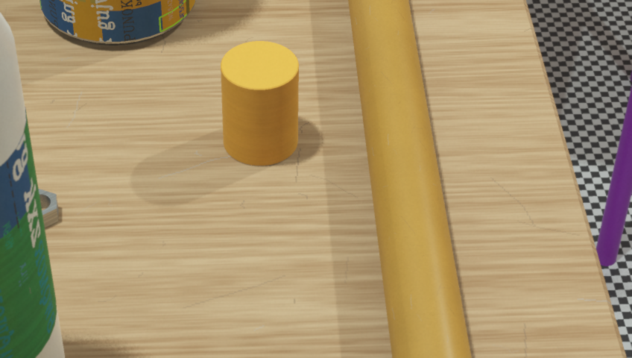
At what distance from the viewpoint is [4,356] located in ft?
1.299

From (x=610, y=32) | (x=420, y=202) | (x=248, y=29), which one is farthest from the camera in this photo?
(x=610, y=32)

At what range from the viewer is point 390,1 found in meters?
0.564

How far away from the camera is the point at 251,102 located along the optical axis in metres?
0.509

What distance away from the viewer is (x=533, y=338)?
470 mm

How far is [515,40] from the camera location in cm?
58.9

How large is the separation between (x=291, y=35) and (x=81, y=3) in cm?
8.8

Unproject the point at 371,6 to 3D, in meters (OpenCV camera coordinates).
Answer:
(0.022, -0.069, 0.564)

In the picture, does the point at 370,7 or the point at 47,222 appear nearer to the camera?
the point at 47,222

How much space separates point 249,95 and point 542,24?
172.1 centimetres

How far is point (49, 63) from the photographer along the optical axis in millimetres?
572

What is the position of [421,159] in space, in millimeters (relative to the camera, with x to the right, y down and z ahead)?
(37, -7, 497)

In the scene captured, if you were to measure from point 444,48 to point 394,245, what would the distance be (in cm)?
14.0

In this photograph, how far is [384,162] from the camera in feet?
1.636

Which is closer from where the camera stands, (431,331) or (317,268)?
(431,331)

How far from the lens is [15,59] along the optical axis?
356mm

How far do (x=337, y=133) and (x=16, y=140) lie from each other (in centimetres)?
20.1
